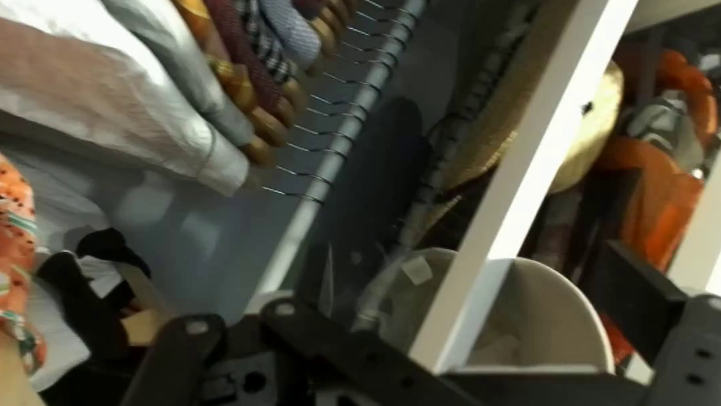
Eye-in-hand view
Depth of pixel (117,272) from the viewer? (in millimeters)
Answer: 574 mm
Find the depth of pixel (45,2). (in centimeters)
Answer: 28.3 cm
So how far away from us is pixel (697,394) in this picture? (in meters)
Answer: 0.079 m
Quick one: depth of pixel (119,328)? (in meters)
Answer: 0.463 m
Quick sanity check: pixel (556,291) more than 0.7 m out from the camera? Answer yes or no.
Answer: no
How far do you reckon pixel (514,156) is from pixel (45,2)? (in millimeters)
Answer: 299 mm
